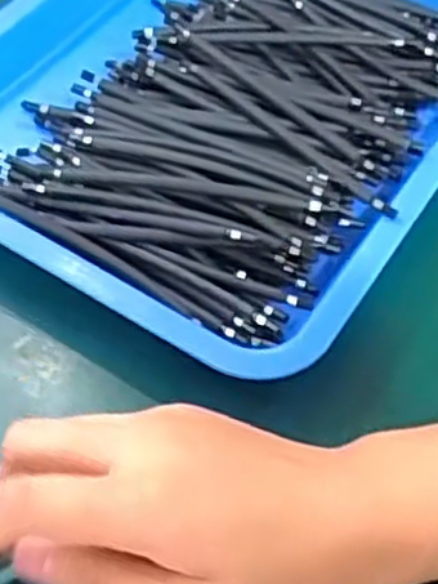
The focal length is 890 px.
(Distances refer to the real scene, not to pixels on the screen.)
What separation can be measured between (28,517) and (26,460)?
0.092 feet

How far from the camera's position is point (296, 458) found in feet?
1.038

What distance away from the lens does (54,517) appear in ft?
0.892

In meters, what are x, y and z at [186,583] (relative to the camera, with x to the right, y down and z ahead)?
(-0.011, 0.092, 0.282)

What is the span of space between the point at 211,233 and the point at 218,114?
76 mm

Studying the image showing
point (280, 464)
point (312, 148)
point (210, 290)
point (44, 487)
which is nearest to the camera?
point (44, 487)

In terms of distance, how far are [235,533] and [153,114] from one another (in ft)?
0.783

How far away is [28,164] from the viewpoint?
1.444 ft

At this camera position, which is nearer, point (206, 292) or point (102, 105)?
point (206, 292)

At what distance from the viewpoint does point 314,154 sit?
437 millimetres

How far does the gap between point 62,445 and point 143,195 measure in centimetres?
15.8

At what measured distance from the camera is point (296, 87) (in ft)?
1.516

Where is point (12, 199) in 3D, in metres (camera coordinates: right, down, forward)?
(-0.100, -0.045, 0.424)

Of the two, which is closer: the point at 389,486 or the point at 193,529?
the point at 193,529

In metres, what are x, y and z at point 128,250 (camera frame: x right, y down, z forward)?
(-0.042, -0.019, 0.410)

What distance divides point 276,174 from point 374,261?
6.2 cm

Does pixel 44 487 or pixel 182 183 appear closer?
pixel 44 487

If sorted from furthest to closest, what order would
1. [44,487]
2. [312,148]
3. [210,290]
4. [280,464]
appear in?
1. [312,148]
2. [210,290]
3. [280,464]
4. [44,487]

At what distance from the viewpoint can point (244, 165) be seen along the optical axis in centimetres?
42.4

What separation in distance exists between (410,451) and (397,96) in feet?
0.765

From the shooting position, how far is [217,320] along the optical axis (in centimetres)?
39.5

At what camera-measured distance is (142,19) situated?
0.546 meters

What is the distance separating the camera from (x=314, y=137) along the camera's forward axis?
44.3 centimetres
